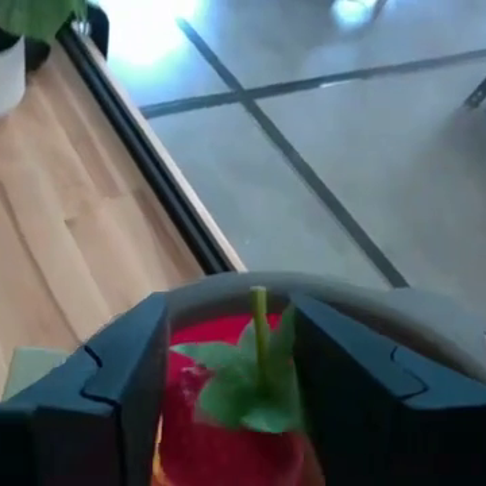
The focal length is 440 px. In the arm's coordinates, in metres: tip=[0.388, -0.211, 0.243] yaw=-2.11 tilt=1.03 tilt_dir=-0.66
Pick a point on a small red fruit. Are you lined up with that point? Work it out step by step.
Small red fruit: pixel (193, 396)
Going straight down, the gripper lands at: (135, 480)
Offset right in the picture ≈ -0.010 m (measured parallel to the ground, though from here the point appears right of the landing spot)
Offset up in the picture ≈ -0.020 m (measured parallel to the ground, though from here the point appears above the landing spot)
Picture right, in the arm's axes = (cos(yaw), sin(yaw)) = (cos(-2.11), sin(-2.11)) = (-0.513, -0.858)
Picture up, in the arm's axes = (-sin(yaw), cos(yaw)) = (0.858, -0.513)
Move = offset right × picture right + offset up × picture up = -0.010 × (-0.513, -0.858) + (-0.020) × (0.858, -0.513) = (-0.012, 0.019) m
New position = tip + move = (0.388, -0.211) + (-0.012, 0.019) = (0.376, -0.192) m
Distance to move = √((-0.012)² + 0.019²) = 0.022 m
Lined up (within 0.02 m)? 0.022 ≥ 0.02, so no
